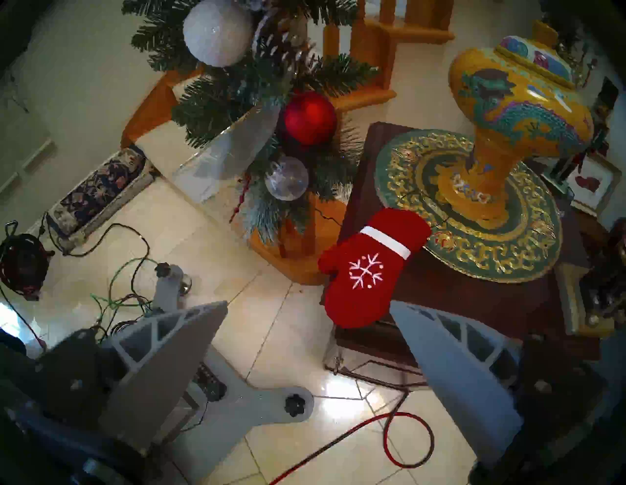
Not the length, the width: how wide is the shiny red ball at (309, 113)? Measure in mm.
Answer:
69
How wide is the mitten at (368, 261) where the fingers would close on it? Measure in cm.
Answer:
6.4
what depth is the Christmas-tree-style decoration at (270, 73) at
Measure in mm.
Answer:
209
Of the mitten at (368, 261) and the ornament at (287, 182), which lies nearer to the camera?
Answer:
mitten
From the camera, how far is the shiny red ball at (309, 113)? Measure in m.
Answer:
0.289
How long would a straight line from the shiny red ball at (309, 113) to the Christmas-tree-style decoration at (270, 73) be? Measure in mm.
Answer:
89
